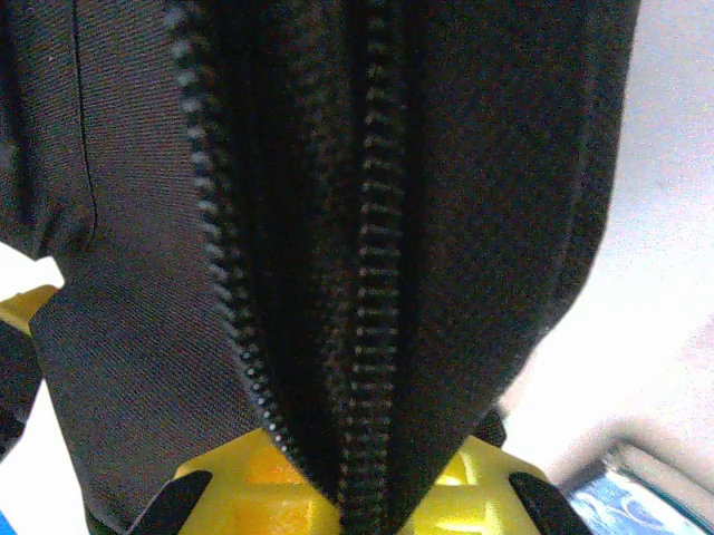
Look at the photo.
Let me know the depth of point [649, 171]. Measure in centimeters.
The depth is 9.3 centimeters.
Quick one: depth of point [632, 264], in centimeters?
10.3 centimeters from the camera.
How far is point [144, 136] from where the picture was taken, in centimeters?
It's roughly 16.7 centimeters from the lens.
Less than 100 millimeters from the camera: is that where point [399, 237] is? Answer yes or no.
Yes.
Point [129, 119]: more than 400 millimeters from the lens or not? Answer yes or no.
No.
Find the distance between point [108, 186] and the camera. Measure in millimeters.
190 millimeters or so.
